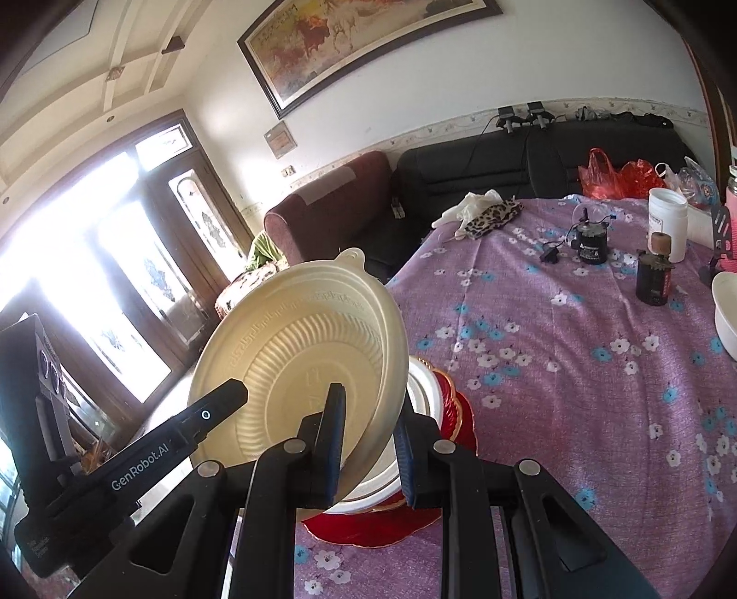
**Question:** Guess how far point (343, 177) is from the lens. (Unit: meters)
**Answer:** 1.49

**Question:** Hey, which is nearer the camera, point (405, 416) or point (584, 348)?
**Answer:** point (405, 416)

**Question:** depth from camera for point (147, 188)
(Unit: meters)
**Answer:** 2.10

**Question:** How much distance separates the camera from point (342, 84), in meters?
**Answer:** 1.48

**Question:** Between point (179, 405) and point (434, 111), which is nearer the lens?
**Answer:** point (434, 111)

